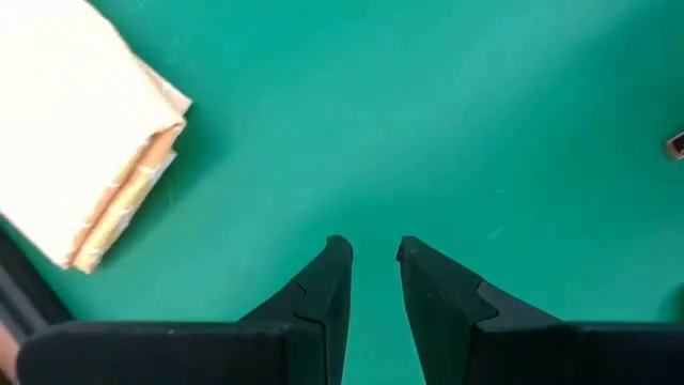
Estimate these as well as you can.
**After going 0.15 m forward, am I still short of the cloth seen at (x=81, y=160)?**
No.

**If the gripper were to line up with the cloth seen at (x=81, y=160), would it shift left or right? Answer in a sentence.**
In this image, the cloth seen at (x=81, y=160) sits on the gripper's left.

